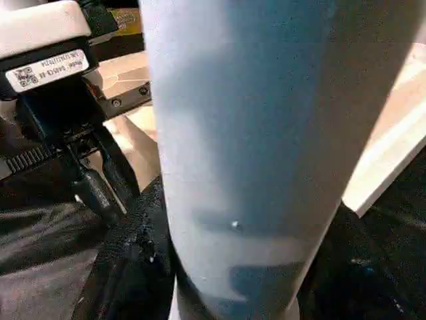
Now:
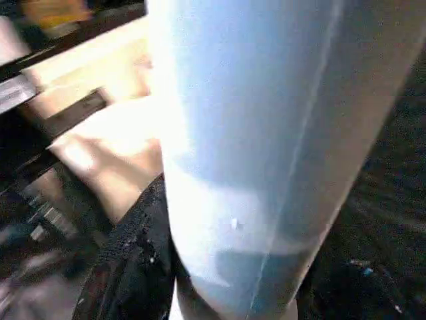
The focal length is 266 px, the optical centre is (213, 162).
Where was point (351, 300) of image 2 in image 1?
on the gripper
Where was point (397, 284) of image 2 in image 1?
on the gripper
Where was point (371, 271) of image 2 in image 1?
on the gripper
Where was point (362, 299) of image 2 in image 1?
on the gripper
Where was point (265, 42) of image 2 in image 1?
out of view
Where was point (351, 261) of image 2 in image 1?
on the gripper
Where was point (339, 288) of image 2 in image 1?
on the gripper
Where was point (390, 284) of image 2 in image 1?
on the gripper
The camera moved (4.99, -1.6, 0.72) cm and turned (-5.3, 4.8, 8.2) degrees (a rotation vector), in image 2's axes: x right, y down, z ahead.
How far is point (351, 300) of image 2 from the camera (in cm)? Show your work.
Match in image 1: it moves with the camera, so can't triangulate
Depth by eye ~ 6.3 cm
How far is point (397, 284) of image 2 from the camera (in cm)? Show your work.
Match in image 1: it moves with the camera, so can't triangulate
Depth by eye ~ 5.7 cm
